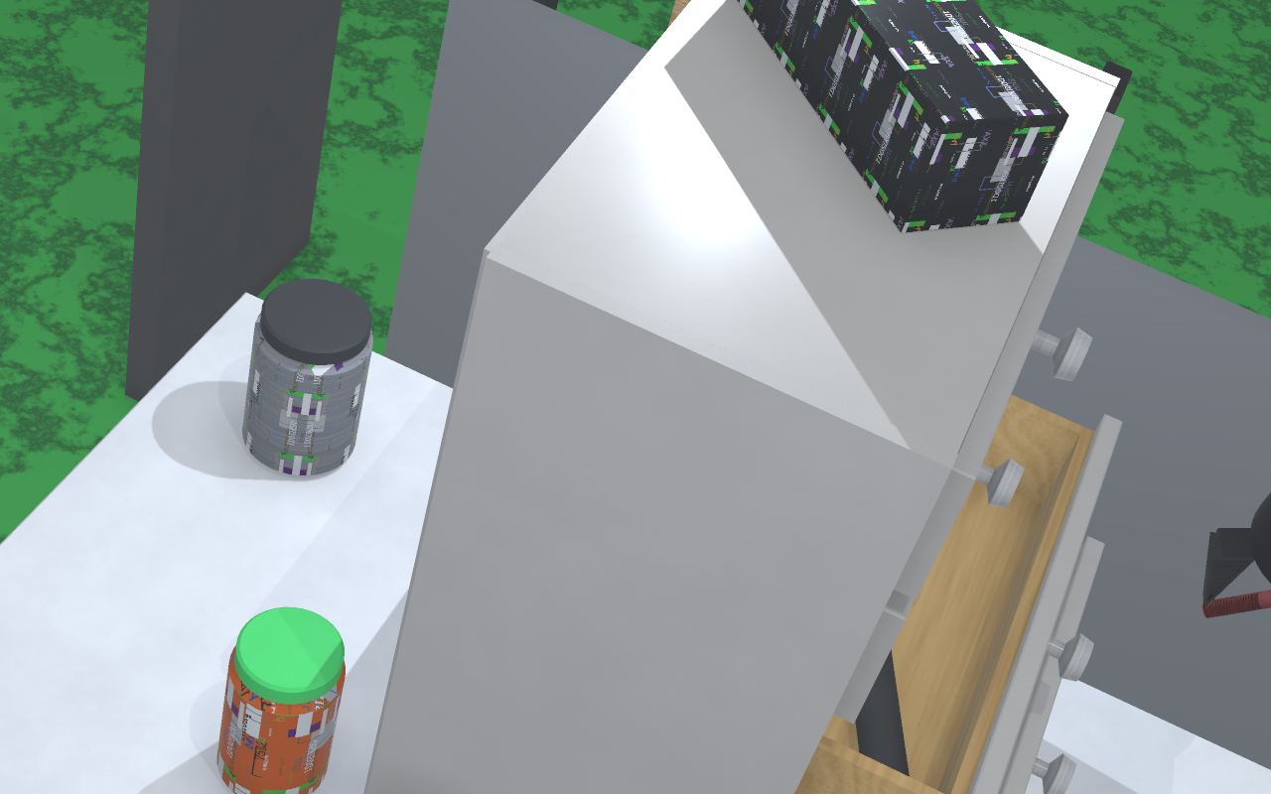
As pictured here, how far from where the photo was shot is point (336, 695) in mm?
1140

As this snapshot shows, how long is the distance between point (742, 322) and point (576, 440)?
9.8cm

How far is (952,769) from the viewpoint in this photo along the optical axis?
3.345 feet

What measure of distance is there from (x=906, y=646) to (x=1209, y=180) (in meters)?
2.660

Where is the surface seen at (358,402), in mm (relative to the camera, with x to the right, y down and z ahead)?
(-195, 4, 1368)

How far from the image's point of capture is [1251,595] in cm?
127.8

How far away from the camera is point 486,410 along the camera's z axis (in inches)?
35.38

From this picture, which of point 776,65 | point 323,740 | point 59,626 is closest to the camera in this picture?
point 776,65

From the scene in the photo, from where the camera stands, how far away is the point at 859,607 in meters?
0.881

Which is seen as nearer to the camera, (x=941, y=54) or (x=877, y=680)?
(x=941, y=54)

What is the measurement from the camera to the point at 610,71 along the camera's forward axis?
1686 mm

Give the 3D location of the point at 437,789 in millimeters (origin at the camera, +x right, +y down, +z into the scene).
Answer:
(-111, 221, 1091)

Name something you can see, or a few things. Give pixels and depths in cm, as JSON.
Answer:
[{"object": "bolt", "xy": [1237, 604], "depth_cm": 128.2}]

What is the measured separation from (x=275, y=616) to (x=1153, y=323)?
826mm

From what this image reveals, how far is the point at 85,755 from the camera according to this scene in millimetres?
1189

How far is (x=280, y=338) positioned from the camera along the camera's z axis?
4.285 ft

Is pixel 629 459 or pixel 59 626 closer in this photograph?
pixel 629 459

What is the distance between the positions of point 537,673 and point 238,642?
0.731ft
